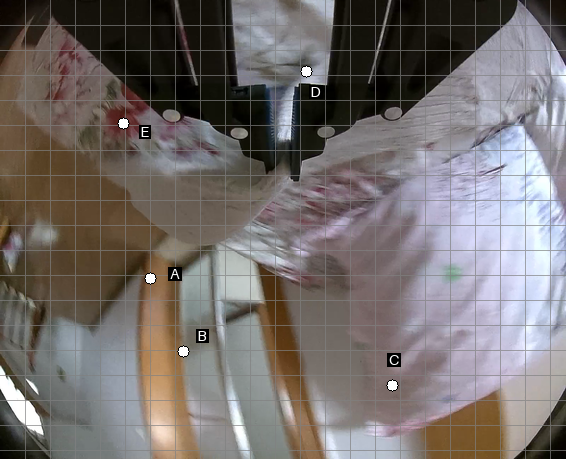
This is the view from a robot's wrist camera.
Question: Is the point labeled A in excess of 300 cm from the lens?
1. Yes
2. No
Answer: 2. No

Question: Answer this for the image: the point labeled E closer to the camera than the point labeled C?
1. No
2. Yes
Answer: 2. Yes

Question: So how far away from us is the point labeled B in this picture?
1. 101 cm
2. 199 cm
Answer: 1. 101 cm

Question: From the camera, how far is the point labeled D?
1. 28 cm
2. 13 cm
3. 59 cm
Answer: 2. 13 cm

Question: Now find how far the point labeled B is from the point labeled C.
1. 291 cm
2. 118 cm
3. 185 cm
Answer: 2. 118 cm

